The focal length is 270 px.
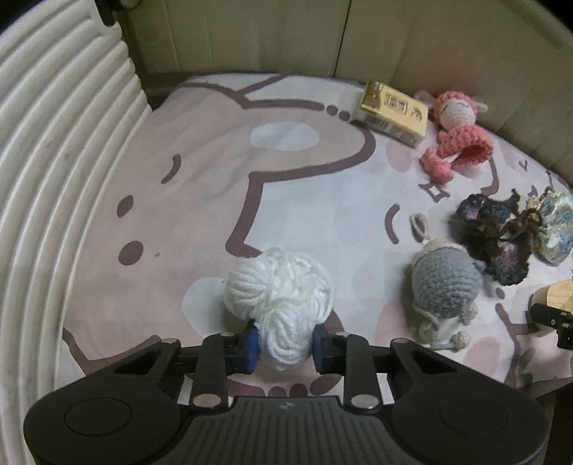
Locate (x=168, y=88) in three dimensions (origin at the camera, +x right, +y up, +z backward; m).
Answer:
(-0.147, 0.217, -0.258)

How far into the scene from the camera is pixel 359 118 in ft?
0.745

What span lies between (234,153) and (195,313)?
0.132m

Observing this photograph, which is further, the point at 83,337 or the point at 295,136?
the point at 295,136

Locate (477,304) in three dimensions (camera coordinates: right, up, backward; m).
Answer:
(0.156, -0.033, -0.184)

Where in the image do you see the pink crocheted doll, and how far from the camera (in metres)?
(458, 132), 0.199 metres

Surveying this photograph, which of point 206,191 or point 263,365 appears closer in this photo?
point 263,365

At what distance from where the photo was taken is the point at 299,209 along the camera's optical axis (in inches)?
7.78

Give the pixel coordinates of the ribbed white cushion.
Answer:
[54, 161]

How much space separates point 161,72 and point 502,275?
0.418m

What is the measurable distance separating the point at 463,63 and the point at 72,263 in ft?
1.418

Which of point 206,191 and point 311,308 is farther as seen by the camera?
point 206,191

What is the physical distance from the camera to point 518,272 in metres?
0.159

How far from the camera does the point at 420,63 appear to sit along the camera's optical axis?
210 mm

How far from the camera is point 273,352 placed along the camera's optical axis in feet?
0.398

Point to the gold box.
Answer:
(392, 113)

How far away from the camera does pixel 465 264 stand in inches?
5.56

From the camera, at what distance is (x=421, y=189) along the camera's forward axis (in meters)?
0.214

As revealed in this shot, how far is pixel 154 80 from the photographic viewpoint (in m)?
0.251
